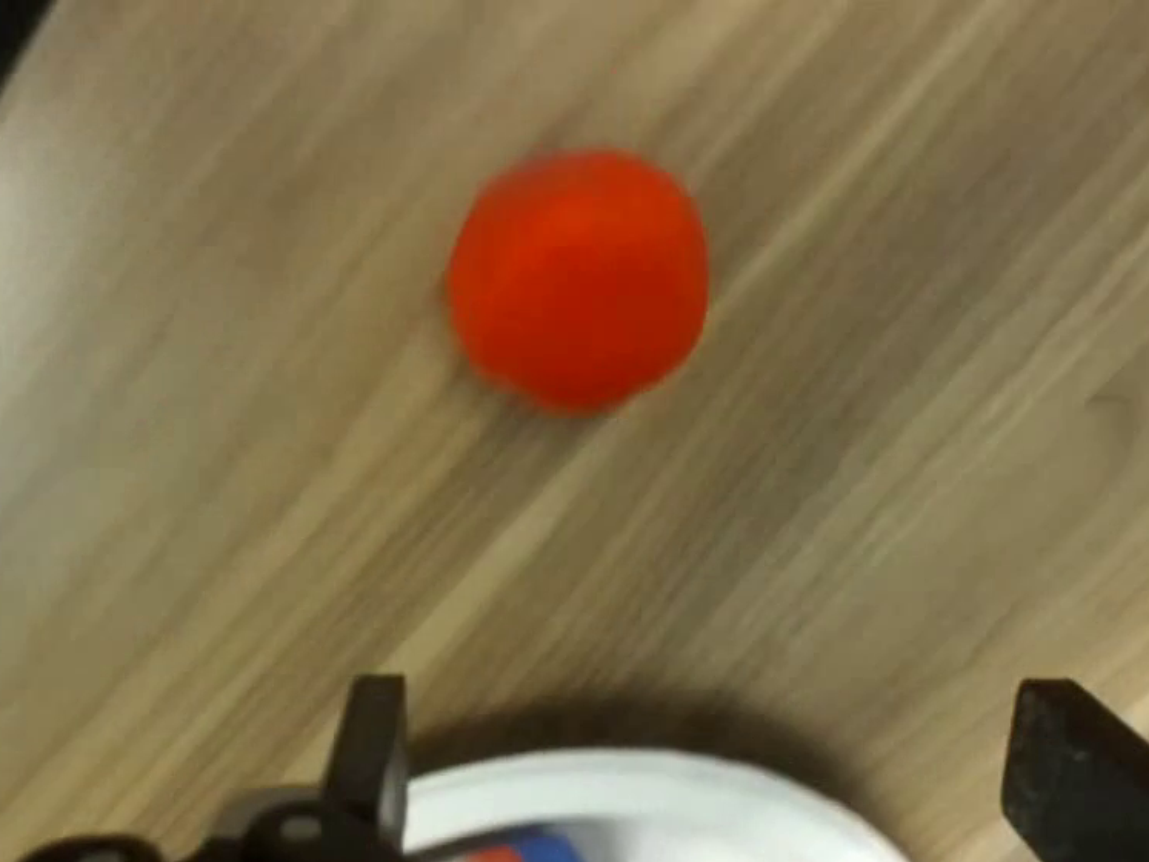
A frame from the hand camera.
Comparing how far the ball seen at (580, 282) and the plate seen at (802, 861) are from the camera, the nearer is the ball.
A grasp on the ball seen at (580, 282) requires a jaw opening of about 4.5 cm.
